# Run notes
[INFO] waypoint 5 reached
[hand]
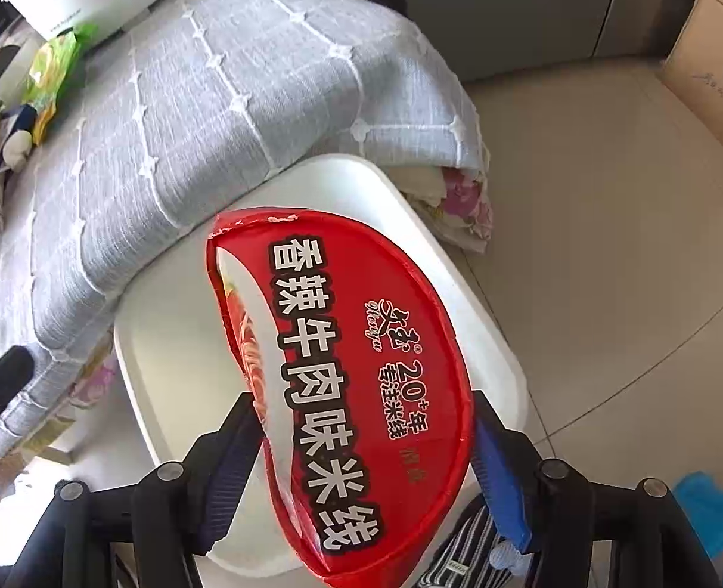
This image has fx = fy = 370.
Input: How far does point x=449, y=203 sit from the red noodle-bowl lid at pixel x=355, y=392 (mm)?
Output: Roughly 296 mm
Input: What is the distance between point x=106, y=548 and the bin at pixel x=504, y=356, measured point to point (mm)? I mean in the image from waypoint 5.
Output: Roughly 188 mm
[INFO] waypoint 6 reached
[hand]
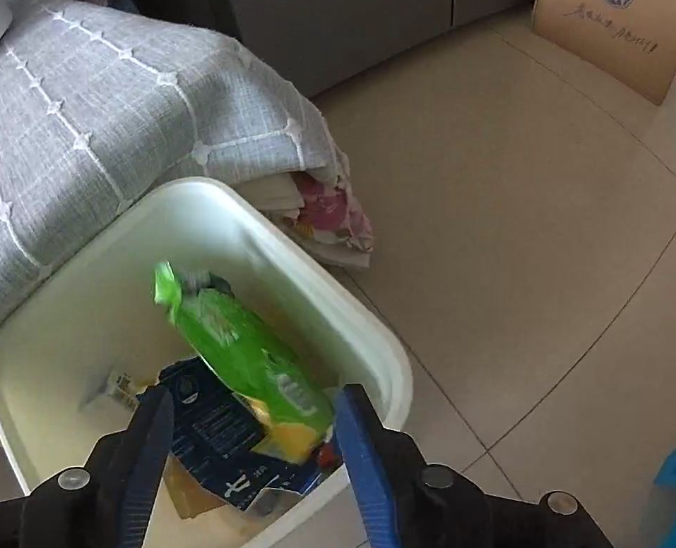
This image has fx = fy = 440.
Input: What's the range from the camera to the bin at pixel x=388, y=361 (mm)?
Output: Roughly 217 mm
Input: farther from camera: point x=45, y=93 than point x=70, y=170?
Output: Yes
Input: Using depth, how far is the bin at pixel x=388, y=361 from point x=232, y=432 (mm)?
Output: Roughly 128 mm
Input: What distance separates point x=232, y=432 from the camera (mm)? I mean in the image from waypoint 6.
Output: Roughly 275 mm
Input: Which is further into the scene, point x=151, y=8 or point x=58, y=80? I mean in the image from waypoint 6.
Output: Point x=151, y=8
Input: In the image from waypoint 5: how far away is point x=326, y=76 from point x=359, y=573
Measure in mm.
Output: Roughly 236 mm
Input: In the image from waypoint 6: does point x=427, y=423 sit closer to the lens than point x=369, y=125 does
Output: Yes
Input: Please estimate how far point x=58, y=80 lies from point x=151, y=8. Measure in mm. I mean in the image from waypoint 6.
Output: Roughly 522 mm
